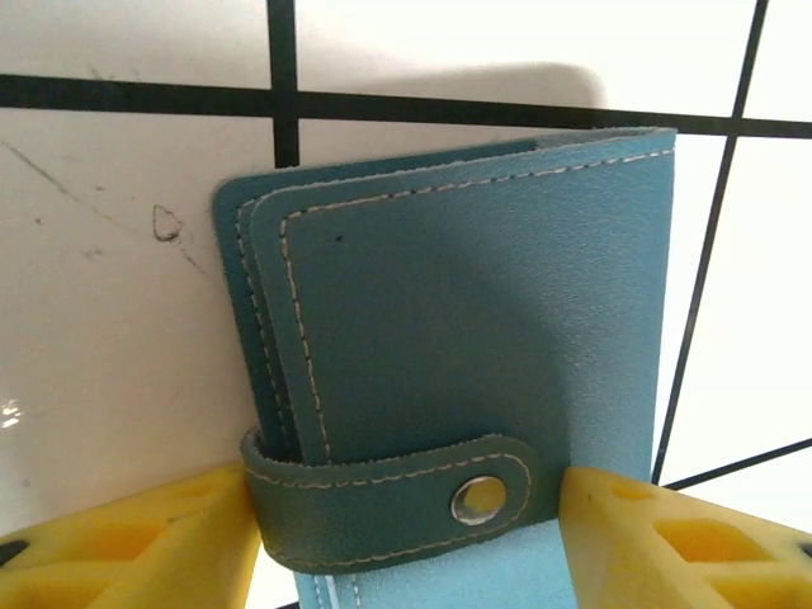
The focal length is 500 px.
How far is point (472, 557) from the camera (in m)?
0.096
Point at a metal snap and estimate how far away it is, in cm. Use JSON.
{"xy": [477, 499], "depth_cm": 8.0}
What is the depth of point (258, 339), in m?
0.078
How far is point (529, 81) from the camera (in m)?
0.089
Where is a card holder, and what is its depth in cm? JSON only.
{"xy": [471, 319], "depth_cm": 7.4}
